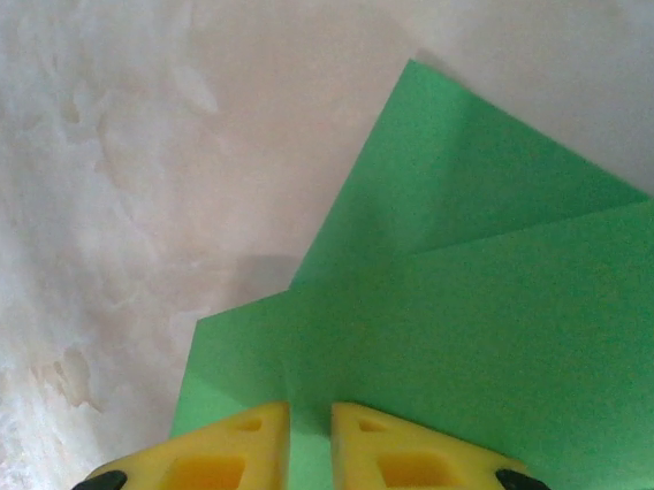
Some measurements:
<question>Okay, how far behind point (457, 157) does point (253, 123) sit (cm)?</question>
<answer>2.7cm</answer>
<question>Is the distance from the camera to point (506, 296) smaller than the distance from the camera to point (204, 305)?</question>
<answer>yes</answer>
<question>point (25, 107) vs point (468, 479), which is further away</question>
<answer>point (25, 107)</answer>
<question>How far is point (457, 157) from point (25, 107) (cm)?</question>
<answer>17.3cm</answer>
<question>What's the distance between point (506, 296) and point (468, 479) (cm)?</question>
<answer>2.6cm</answer>
<question>depth from camera for point (7, 91)
Give it in cm.</question>
<answer>17.8cm</answer>
